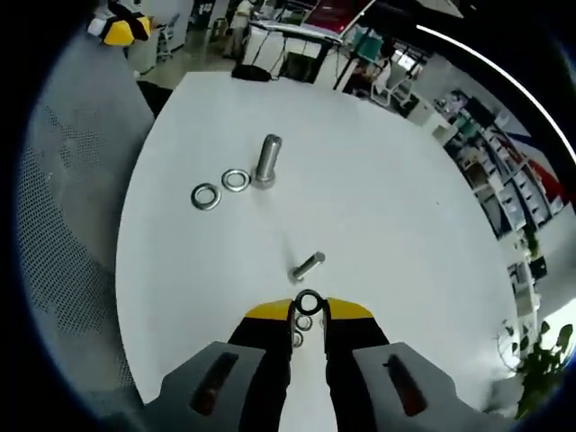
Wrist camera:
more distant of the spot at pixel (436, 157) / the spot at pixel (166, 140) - The spot at pixel (436, 157)
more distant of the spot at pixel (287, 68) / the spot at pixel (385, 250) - The spot at pixel (287, 68)
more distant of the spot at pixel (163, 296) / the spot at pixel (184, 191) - The spot at pixel (184, 191)
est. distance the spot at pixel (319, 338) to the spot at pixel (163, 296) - 156 mm
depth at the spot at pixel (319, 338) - 160 mm
